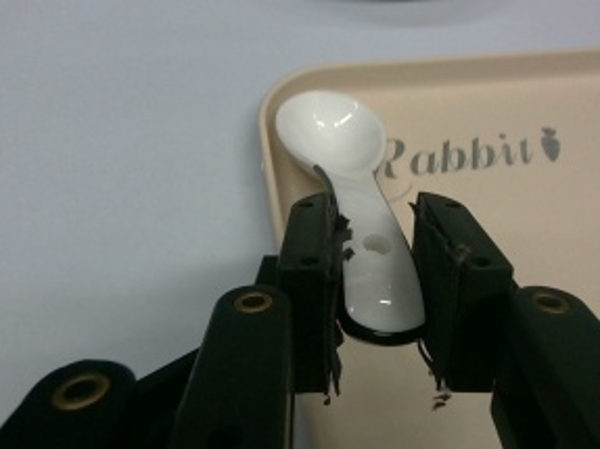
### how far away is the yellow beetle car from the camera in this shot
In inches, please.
yellow beetle car not found

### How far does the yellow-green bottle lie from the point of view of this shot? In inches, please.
not in the image

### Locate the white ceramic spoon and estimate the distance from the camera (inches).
(364, 205), 4.9 inches

